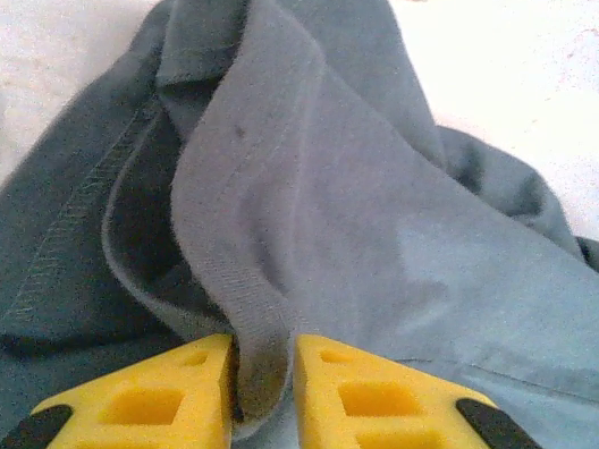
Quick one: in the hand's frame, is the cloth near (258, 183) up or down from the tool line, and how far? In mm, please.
up: 33
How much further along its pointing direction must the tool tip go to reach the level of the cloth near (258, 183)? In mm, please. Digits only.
16
